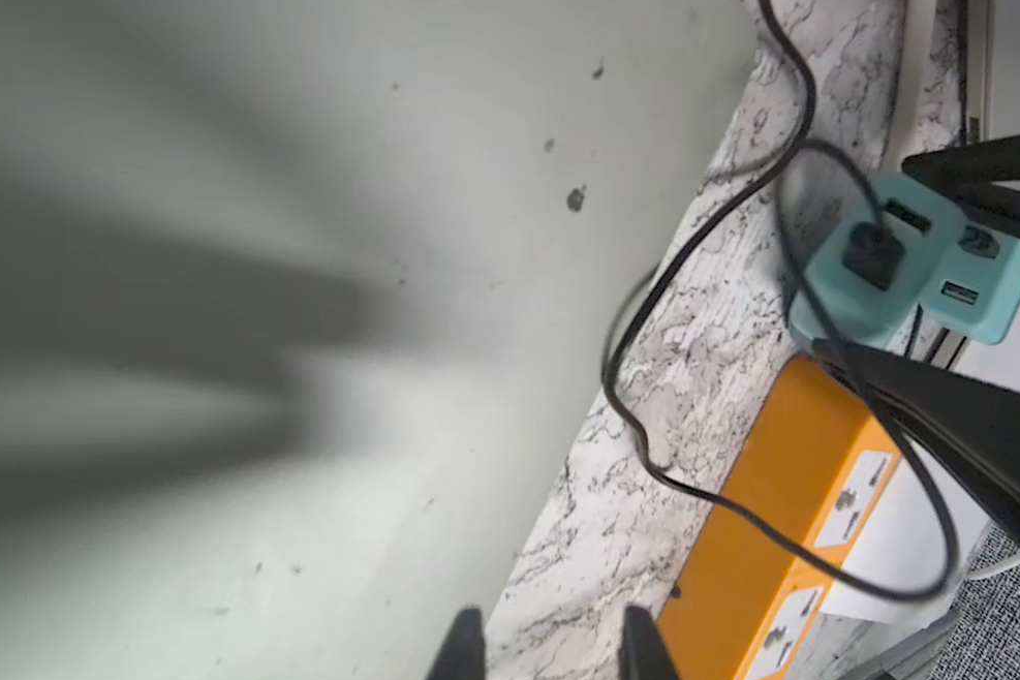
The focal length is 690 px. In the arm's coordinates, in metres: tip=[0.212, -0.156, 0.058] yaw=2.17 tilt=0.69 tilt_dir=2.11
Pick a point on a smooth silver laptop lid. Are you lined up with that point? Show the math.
Smooth silver laptop lid: at (61, 48)
Where the gripper would land if lowered vertically: (410, 488)
Error right in the image ≈ -0.030 m
Error up in the image ≈ 0.074 m
Image right, in the arm's axes = (cos(yaw), sin(yaw)) = (cos(2.17), sin(2.17)) = (-0.564, 0.826)
Image up, in the arm's axes = (-sin(yaw), cos(yaw)) = (-0.826, -0.564)
Move = error right × image right + error up × image up = -0.030 × (-0.564, 0.826) + 0.074 × (-0.826, -0.564) = (-0.044, -0.067) m
Target = tip + move = (0.212, -0.156) + (-0.044, -0.067) = (0.168, -0.223) m
Length of the move = √((-0.044)² + (-0.067)²) = 0.080 m
Lined up (within 0.02 m)? 0.080 ≥ 0.02, so no
